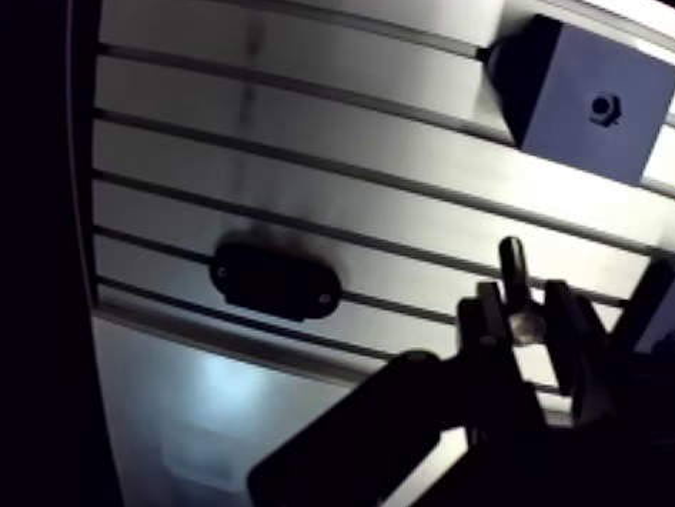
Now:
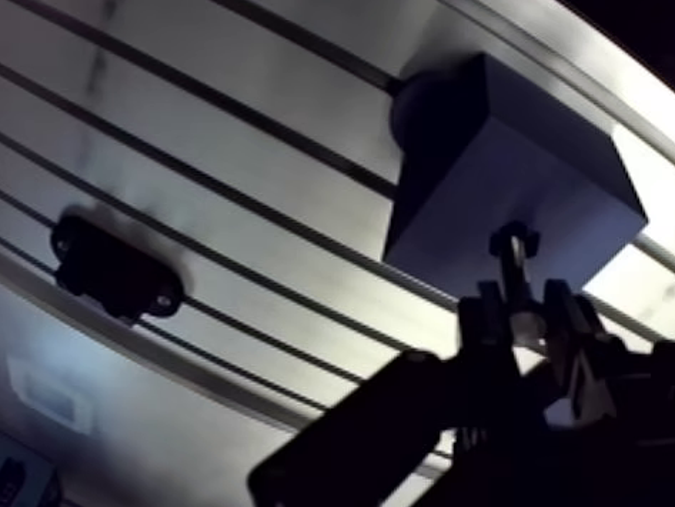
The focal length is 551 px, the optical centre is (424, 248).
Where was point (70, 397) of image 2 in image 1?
[227, 453]
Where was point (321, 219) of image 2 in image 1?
[450, 177]
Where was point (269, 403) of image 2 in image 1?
hidden
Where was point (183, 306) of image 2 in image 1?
[341, 302]
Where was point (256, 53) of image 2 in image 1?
[377, 56]
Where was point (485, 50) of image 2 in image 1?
[539, 12]
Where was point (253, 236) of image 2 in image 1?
[397, 210]
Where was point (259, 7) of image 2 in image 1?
[371, 24]
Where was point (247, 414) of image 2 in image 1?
hidden
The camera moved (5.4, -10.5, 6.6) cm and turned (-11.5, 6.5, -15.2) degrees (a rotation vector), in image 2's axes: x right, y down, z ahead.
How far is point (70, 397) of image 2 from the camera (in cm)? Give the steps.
In image 1: (227, 453)
Lens distortion: too large to triangulate
Depth ~ 42.8 cm
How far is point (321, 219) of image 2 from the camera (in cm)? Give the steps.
In image 1: (450, 177)
Lens distortion: small
Corrected for the turn = (450, 177) rotated by (11.5, -6.5, 15.2) degrees = (421, 63)
Disparity in y = 63 - 219 = -156 px
Pixels from centre = 63 - 248 = -185 px
Depth = (focal length * move down - pixels from centre * move ahead) / disparity = (551 * (-10.5) - (-185) * 6.6) / (-156) = (-5785.5 - (-1221)) / (-156) = -4564.5 / (-156) = 29.3 cm
